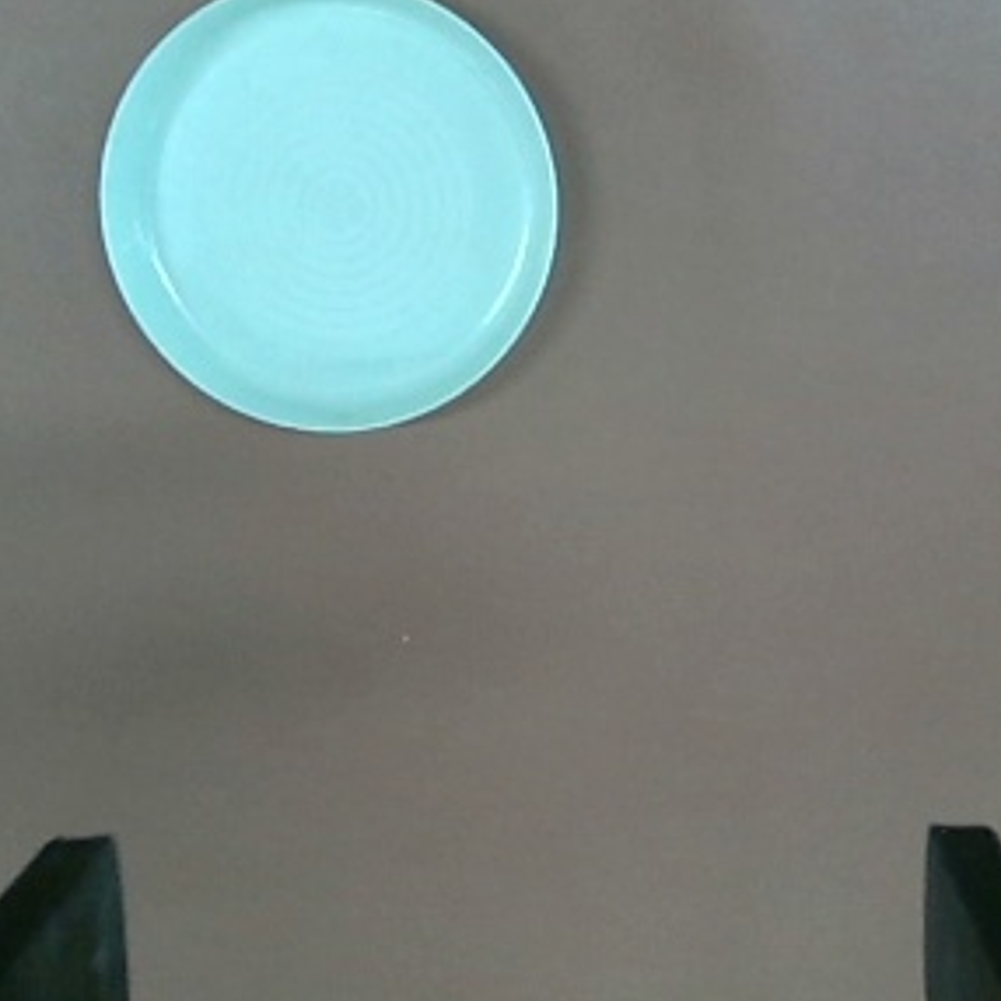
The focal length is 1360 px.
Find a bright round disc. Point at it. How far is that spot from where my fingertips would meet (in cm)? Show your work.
Where the fingertips would meet: pixel (531, 857), depth ≈ 16.4 cm
Bright round disc: pixel (330, 187), depth ≈ 56.1 cm
Ahead = object depth − fingertip depth = 56.1 − 16.4 = 39.7 cm
Right of the fingertips ≈ -10.8 cm
Down from the fingertips ≈ -12.7 cm
Total distance = √(ahead² + right² + down²) = √(39.7² + (-10.8)² + (-12.7)²) = 43.1 cm
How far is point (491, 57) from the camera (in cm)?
54.8
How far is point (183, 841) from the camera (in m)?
0.607
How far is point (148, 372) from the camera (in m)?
0.574
